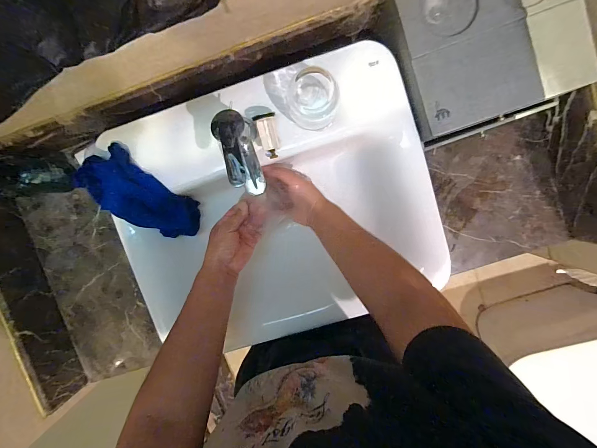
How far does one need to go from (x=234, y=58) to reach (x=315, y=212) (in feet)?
0.945

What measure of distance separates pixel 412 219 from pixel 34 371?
774mm

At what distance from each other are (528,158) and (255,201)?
531mm

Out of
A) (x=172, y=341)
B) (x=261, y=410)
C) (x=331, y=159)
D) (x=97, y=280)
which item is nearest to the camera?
(x=261, y=410)

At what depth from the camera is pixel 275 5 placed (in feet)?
1.357

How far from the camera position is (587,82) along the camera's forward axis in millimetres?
430

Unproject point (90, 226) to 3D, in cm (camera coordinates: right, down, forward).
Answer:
(-44.4, 0.6, 63.1)

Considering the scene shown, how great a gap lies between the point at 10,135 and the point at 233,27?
425 mm

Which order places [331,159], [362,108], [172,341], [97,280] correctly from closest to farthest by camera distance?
[172,341], [362,108], [331,159], [97,280]

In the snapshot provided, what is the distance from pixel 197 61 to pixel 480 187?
56.4cm

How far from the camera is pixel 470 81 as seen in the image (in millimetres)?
436

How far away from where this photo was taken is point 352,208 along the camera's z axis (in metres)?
0.583

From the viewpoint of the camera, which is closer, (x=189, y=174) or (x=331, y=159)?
(x=189, y=174)

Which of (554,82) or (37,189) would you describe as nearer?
(554,82)

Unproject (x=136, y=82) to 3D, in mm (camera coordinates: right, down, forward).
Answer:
(-262, -228, 477)

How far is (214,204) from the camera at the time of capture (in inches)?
23.09

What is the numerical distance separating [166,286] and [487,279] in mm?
1267

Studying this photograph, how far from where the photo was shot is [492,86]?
43.6 centimetres

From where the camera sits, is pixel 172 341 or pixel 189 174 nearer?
pixel 172 341

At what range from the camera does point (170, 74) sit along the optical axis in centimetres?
48.3

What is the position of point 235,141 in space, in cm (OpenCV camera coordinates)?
(-8.1, -10.7, 38.4)

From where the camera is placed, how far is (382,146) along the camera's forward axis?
0.510 m

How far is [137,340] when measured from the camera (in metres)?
0.654
